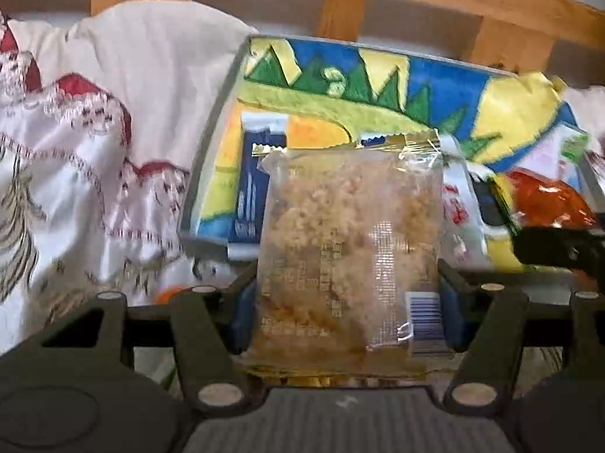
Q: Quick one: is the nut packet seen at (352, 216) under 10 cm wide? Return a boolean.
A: true
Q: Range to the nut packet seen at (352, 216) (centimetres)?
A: 15 cm
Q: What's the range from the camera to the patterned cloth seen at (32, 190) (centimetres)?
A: 23 cm
